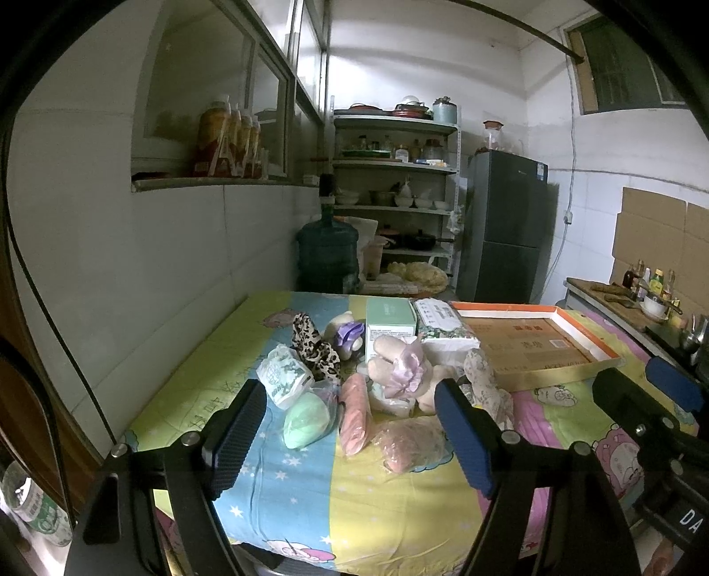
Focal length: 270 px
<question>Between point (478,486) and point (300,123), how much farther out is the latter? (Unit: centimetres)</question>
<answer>133.5</answer>
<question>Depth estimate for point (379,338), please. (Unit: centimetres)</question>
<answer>27.1</answer>
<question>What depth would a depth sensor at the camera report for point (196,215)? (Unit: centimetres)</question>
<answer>37.7</answer>
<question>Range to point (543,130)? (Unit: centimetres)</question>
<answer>160.8</answer>
